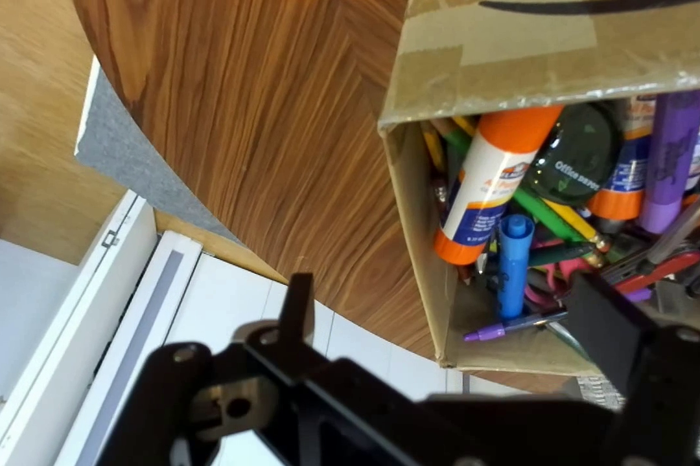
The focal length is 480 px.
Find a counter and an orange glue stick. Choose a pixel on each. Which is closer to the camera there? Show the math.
Counter: at (253, 130), depth: about 33.2 cm
Orange glue stick: at (490, 188), depth: about 20.9 cm
Compare the depths: 20.9 < 33.2
Answer: orange glue stick
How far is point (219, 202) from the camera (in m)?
0.406
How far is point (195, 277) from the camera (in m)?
2.073
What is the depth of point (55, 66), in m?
1.401
